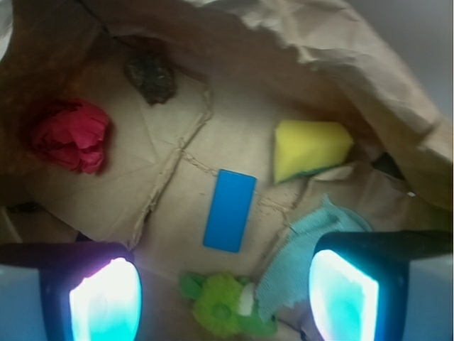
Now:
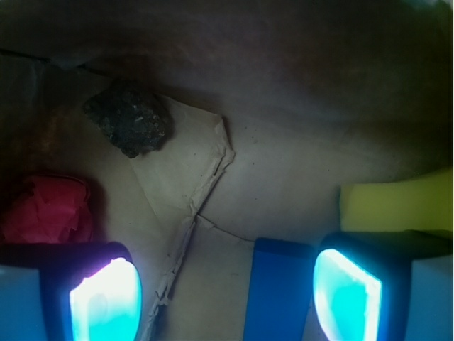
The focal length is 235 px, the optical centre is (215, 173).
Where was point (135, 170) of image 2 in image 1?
[143, 115]
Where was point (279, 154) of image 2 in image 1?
[239, 118]
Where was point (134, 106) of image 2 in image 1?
[159, 68]
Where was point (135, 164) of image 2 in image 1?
[144, 110]
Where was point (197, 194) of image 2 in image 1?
[185, 135]
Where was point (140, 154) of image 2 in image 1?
[148, 104]
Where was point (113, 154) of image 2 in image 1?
[128, 101]
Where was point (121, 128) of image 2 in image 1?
[147, 80]
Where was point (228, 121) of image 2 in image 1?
[211, 92]
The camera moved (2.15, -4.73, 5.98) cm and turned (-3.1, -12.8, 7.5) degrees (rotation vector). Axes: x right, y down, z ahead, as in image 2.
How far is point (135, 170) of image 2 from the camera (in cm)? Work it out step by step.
Same point in image 1: (143, 115)
Lens distortion: small
Corrected for the turn = (143, 115) rotated by (3.1, 12.8, -7.5) degrees = (189, 111)
Disparity in y = 111 - 170 = -59 px
Pixels from centre = 111 - 173 = -62 px
Depth = (focal length * move down - pixels from centre * move ahead) / disparity = (235 * (-4.73) - (-62) * 5.98) / (-59) = (-1111.55 - (-370.76)) / (-59) = -740.79 / (-59) = 12.6 cm
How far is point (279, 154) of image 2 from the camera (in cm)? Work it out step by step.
Same point in image 1: (239, 118)
Lens distortion: small
Corrected for the turn = (239, 118) rotated by (3.1, 12.8, -7.5) degrees = (286, 95)
Disparity in y = 95 - 154 = -59 px
Pixels from centre = 95 - 173 = -78 px
Depth = (focal length * move down - pixels from centre * move ahead) / disparity = (235 * (-4.73) - (-78) * 5.98) / (-59) = (-1111.55 - (-466.44)) / (-59) = -645.11 / (-59) = 10.9 cm
